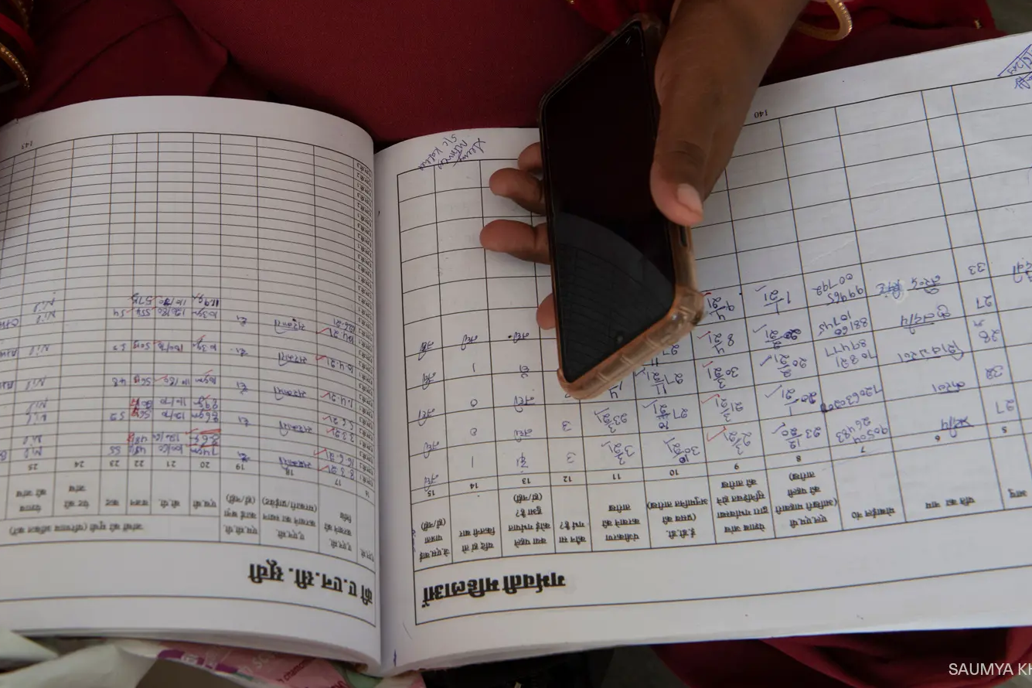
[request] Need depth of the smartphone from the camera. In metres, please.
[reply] Roughly 0.452 m.
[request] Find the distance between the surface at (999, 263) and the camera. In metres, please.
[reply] I'd say 0.461 m.
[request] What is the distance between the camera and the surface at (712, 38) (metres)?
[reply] Approximately 0.457 m.
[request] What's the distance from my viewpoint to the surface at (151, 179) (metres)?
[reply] That's 0.514 m.
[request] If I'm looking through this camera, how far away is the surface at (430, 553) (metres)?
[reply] Somewhere near 0.467 m.
